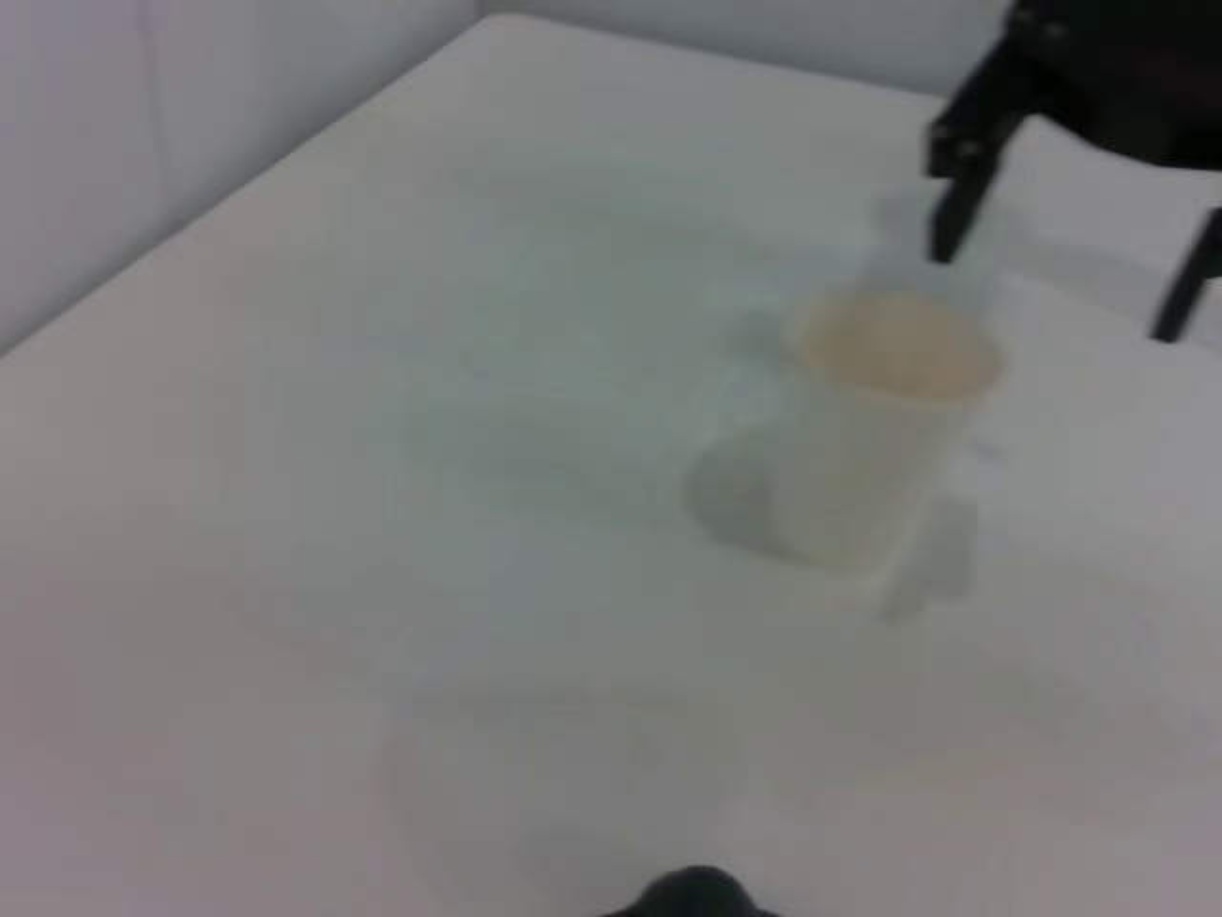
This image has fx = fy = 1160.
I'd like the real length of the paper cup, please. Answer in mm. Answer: About 100 millimeters.
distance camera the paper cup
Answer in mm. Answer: About 407 millimeters.
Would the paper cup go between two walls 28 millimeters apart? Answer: No.
